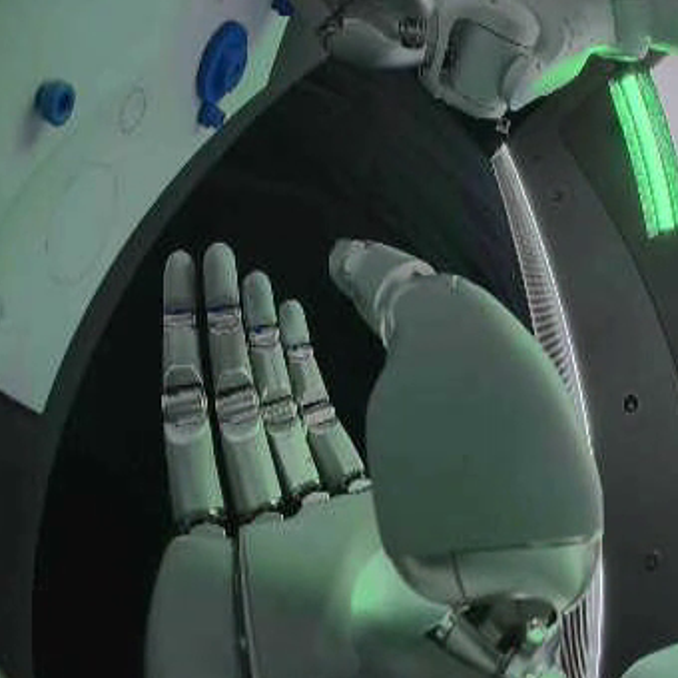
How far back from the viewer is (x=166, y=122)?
155mm

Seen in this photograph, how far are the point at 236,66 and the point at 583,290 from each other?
220.8cm

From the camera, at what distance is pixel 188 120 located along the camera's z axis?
0.183 metres

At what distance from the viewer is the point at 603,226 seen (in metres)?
1.276

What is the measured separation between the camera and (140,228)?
8.28 inches

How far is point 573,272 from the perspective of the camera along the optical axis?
150.9 centimetres

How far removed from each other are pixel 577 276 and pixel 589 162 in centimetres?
89.2

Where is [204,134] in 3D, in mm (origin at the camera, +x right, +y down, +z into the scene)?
(-141, -162, 225)

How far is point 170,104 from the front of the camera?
148mm

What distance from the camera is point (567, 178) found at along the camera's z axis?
1.662 meters

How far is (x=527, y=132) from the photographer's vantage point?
2265 millimetres

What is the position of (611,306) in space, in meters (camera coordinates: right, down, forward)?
(1.762, -0.172, 1.158)

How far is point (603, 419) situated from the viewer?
1.070m

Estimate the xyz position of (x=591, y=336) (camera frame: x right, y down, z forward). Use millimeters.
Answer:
(1671, -11, 1274)
